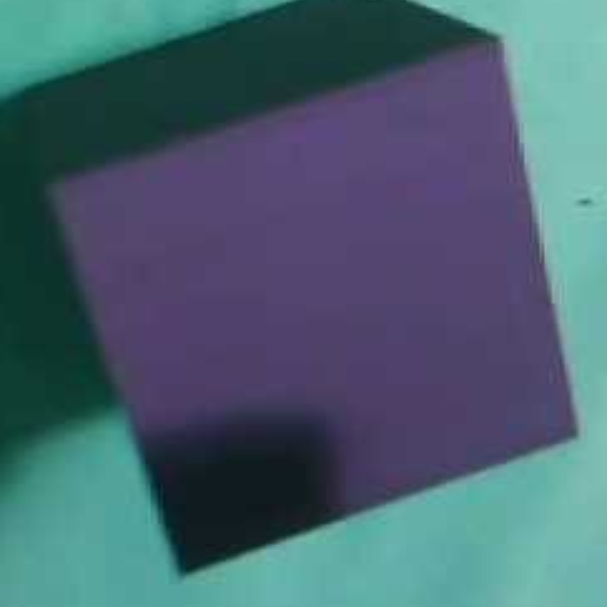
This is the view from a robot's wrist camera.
Do you know how wide the cube block is? Give it in inches.

About 2.3 inches

